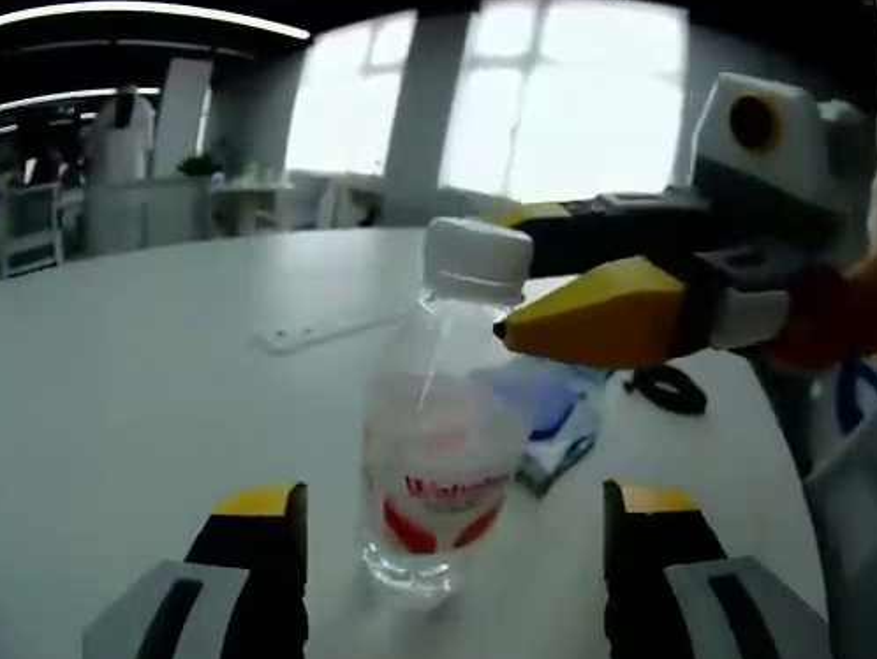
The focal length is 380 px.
Measured side to side, is the white cap at [476, 258] larger than 0.6 inches?
Options: Yes | No
=> Yes
Estimate the camera's range to the white cap at [476, 258].
Options: 2 inches | 11 inches | 6 inches | 4 inches
=> 4 inches
